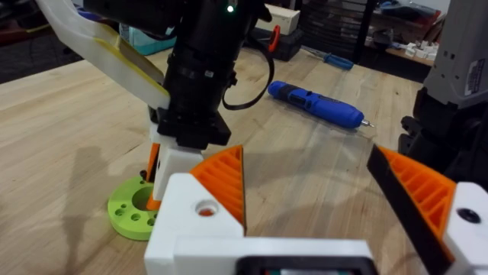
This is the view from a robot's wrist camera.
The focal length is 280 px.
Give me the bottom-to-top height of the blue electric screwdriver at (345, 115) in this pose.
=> It stands 40 mm high.
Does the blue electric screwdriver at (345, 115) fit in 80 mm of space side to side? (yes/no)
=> Yes.
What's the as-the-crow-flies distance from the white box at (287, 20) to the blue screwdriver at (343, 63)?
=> Roughly 223 mm in a straight line.
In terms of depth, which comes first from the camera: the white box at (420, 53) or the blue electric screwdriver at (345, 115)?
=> It's the blue electric screwdriver.
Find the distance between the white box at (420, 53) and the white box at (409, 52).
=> About 56 mm.
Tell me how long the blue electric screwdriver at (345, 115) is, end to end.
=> 237 mm.
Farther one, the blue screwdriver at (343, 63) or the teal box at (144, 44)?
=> The blue screwdriver.
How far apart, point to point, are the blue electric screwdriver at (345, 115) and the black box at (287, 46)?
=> I get 385 mm.
